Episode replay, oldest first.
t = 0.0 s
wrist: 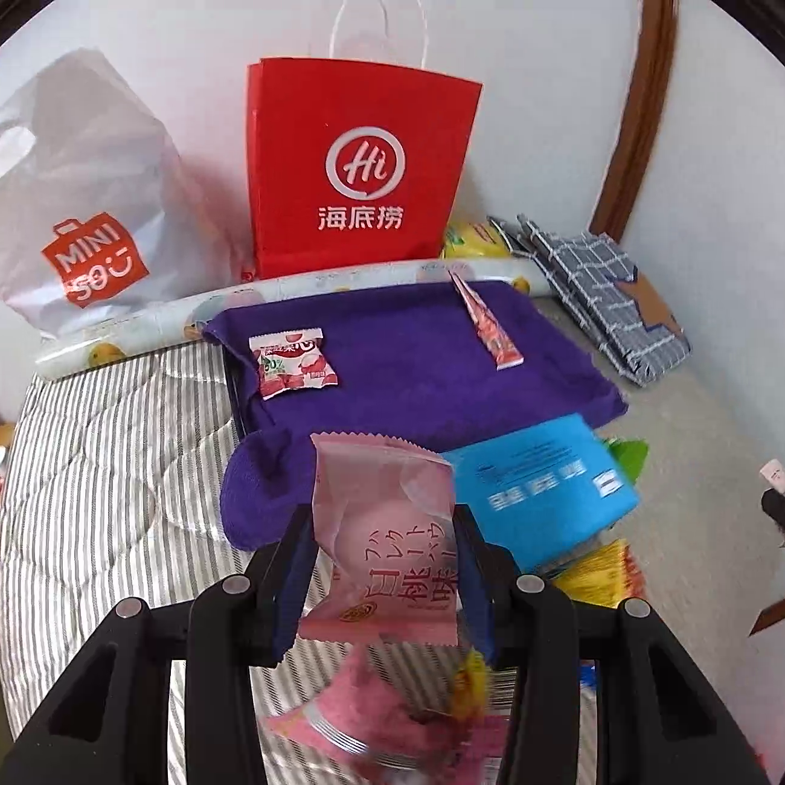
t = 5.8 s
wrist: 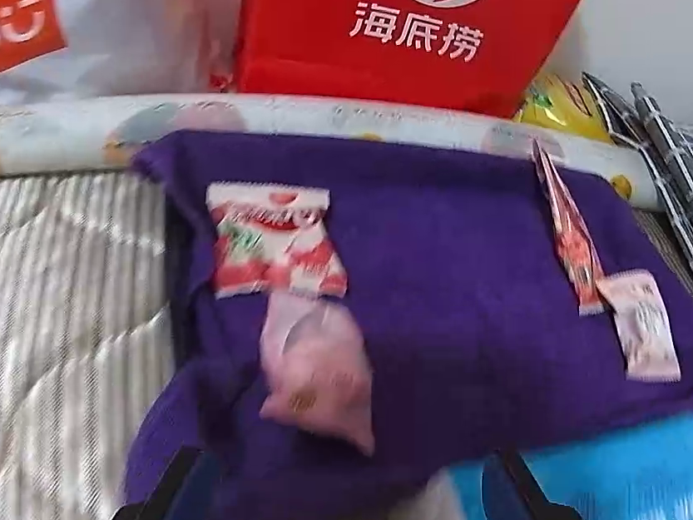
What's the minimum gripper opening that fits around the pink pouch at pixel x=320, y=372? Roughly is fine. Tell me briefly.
Something like 44 mm.
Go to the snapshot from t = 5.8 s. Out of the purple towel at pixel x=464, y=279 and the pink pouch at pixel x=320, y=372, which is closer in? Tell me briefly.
The nearer one is the pink pouch.
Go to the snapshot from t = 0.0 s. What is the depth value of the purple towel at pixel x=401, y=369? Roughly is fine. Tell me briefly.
Somewhere near 334 mm.
